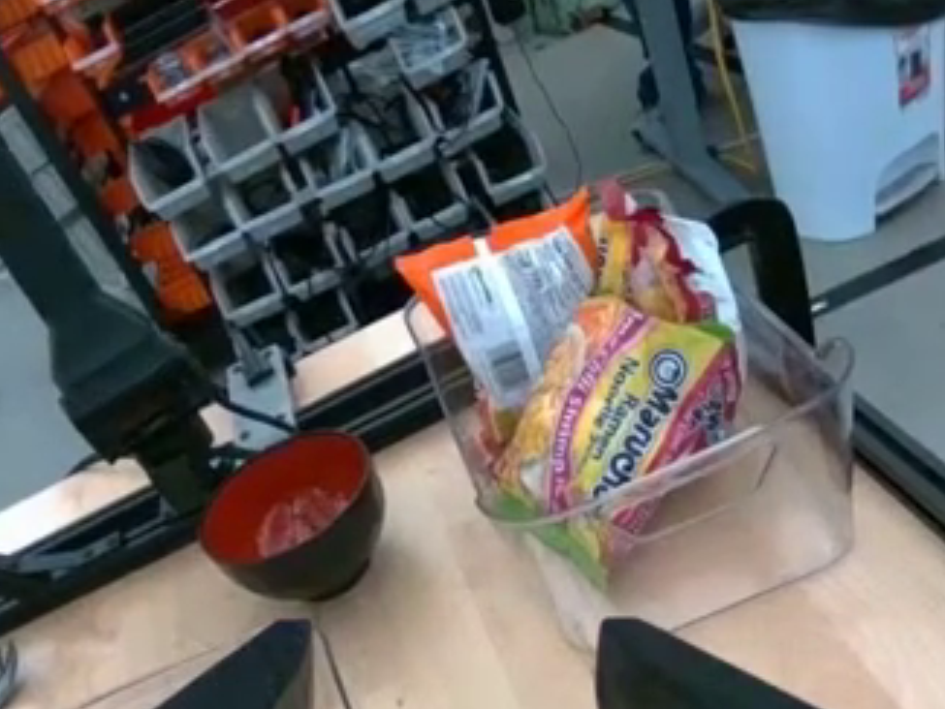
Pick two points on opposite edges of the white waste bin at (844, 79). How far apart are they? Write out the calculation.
Real span ≈ 36.8 cm
Edge pixels: (753, 103), (942, 99)
Apparent span = √((942 − 753)² + (103 − 99)²) = 189 px
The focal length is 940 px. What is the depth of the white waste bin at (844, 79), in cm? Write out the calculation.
Depth = focal length × real span / apparent span = 940 × 36.8 / 189 = 183.0 cm
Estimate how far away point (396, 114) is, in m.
2.108
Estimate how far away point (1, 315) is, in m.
4.027
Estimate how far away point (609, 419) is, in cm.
47.6
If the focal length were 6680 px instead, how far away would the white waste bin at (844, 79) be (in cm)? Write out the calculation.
Depth = focal length × real span / apparent span = 6680 × 36.8 / 189 = 1300.7 cm
